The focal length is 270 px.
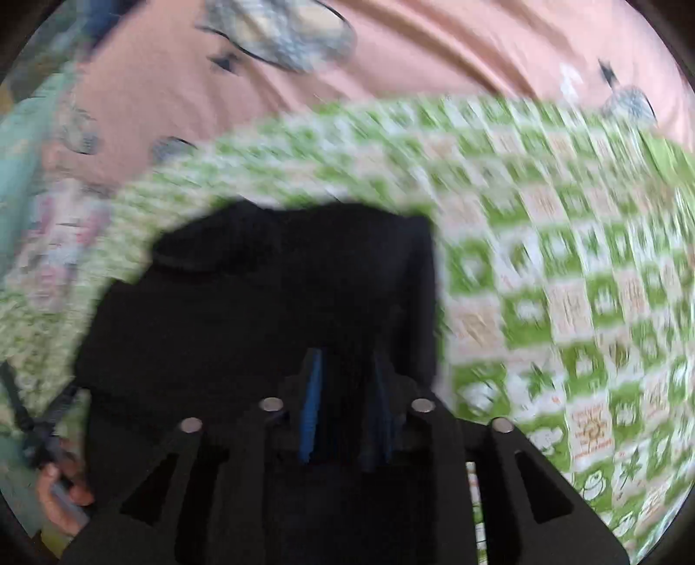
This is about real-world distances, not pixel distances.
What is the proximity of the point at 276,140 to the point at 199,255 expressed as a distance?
18.0cm

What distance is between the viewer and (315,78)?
25.7 cm

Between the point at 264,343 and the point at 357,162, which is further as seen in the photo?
the point at 357,162

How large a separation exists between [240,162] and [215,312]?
0.238m

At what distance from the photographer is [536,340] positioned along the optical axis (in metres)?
0.145

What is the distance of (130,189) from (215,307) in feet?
1.416

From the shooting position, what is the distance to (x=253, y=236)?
229 millimetres

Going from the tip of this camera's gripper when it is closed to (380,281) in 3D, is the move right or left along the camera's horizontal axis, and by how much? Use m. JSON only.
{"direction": "right", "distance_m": 0.022}

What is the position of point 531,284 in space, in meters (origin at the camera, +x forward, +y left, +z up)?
(0.164, -0.140, 0.001)

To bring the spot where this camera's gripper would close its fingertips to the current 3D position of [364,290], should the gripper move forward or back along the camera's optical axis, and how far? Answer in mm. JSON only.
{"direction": "forward", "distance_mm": 45}

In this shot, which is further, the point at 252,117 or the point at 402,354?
the point at 252,117

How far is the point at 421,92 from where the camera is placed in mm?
255

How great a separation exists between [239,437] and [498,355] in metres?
0.159

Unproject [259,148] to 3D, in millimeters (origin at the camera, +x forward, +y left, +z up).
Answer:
(312, 115, 186)

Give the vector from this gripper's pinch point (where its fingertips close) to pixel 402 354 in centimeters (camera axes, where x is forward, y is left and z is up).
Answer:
(2.0, -3.3, -0.3)

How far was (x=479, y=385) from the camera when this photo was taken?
0.145m

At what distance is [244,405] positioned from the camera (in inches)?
5.92

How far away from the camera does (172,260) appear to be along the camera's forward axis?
0.819 ft

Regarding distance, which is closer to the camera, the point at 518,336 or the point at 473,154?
the point at 518,336

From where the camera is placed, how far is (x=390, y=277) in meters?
0.172

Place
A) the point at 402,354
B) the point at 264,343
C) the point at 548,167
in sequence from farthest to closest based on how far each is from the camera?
the point at 548,167, the point at 264,343, the point at 402,354

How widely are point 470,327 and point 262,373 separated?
143mm

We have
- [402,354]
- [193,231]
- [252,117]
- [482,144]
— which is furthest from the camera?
[252,117]

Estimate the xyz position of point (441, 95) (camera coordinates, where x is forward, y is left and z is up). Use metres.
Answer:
(0.245, -0.117, 0.230)

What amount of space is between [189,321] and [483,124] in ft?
1.176

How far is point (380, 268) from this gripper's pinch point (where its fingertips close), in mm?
71

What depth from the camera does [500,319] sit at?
0.537 ft
